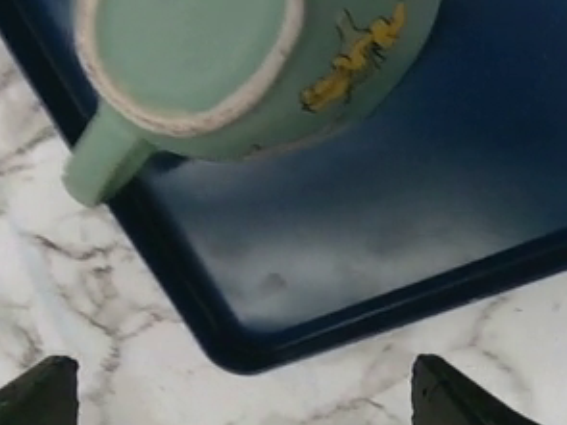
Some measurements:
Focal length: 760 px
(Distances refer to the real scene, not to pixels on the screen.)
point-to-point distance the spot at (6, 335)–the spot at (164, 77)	167 millimeters.
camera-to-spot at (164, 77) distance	153 millimeters.
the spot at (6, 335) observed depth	280 millimeters.
